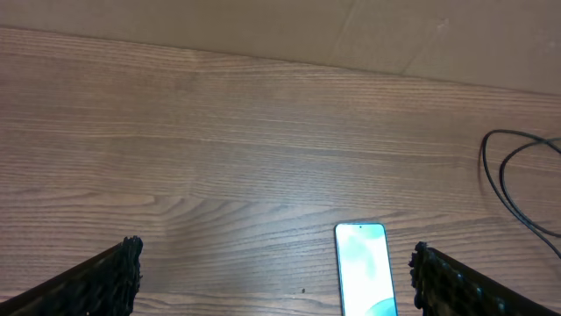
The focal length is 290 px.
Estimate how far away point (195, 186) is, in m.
0.408
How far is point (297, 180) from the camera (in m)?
0.433
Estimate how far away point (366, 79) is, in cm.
51.7
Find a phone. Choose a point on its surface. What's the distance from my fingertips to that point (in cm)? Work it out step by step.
Where the fingertips would meet: pixel (278, 259), depth ≈ 9.5 cm
Phone: pixel (363, 254), depth ≈ 40.2 cm
Forward = object depth - fingertip depth = 40.2 - 9.5 = 30.7 cm
Right of the fingertips ≈ 11.7 cm
Down from the fingertips ≈ 10.2 cm
Total distance = √(forward² + right² + down²) = √(30.7² + 11.7² + 10.2²) = 34.4 cm
